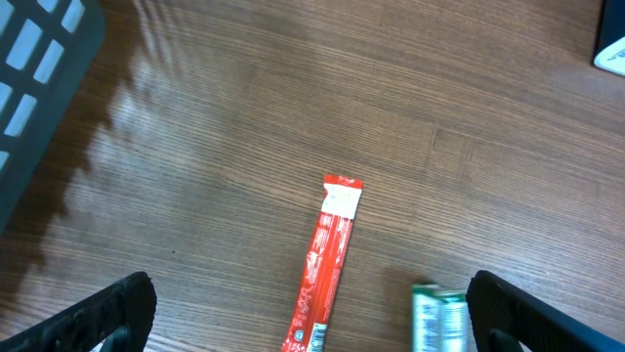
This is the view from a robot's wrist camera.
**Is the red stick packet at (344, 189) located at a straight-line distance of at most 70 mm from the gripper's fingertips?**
no

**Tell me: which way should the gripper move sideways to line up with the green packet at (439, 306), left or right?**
right

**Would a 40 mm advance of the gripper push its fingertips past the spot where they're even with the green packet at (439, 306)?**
no

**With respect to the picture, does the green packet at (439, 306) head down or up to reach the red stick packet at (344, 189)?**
up

